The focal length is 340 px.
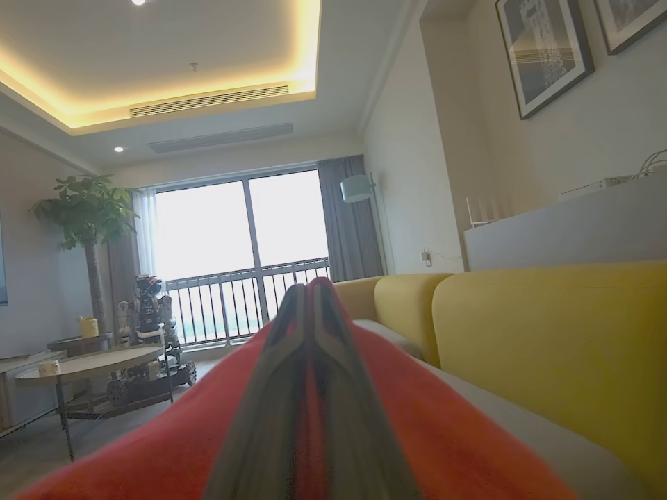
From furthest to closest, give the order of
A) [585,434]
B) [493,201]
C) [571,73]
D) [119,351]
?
[119,351]
[493,201]
[571,73]
[585,434]

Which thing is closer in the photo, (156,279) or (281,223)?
(156,279)

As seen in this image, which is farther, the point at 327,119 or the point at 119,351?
the point at 327,119

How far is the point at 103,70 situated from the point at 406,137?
2.212 m

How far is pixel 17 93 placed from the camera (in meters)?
2.084

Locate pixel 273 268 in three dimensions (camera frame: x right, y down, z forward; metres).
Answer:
(-0.603, 0.180, 3.363)

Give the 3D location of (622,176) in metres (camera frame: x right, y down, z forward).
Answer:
(0.935, -0.241, 1.145)

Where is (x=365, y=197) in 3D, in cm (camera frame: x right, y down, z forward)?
(27.9, -48.1, 312.8)

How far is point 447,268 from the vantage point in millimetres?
2038

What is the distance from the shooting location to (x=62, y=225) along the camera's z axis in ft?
7.880

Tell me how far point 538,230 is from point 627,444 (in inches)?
30.47

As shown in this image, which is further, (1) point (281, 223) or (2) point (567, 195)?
(1) point (281, 223)

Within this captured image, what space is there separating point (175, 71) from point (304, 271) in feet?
6.742

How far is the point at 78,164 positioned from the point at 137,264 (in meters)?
1.048

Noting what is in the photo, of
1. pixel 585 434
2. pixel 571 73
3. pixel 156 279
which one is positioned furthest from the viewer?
pixel 156 279

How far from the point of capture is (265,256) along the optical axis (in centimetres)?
338.1

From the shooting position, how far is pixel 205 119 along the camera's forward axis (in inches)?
115.99

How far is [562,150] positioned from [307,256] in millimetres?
2366

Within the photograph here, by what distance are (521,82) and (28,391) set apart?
2.946 meters

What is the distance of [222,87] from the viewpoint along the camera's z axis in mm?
2665

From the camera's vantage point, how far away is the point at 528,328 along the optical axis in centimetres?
95.7

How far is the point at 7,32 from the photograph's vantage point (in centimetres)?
176.0

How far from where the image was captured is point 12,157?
2128 mm
